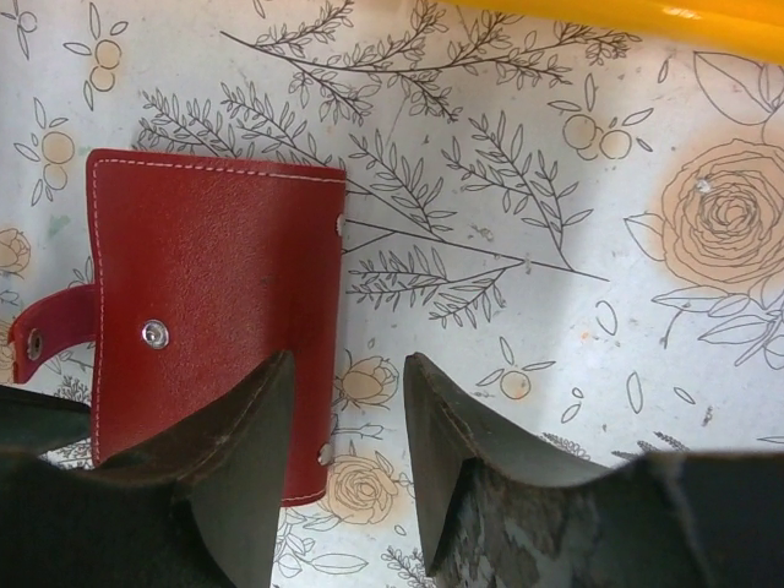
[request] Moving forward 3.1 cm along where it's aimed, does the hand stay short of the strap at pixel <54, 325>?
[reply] No
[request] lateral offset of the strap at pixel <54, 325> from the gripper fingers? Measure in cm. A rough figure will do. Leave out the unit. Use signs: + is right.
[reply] -9
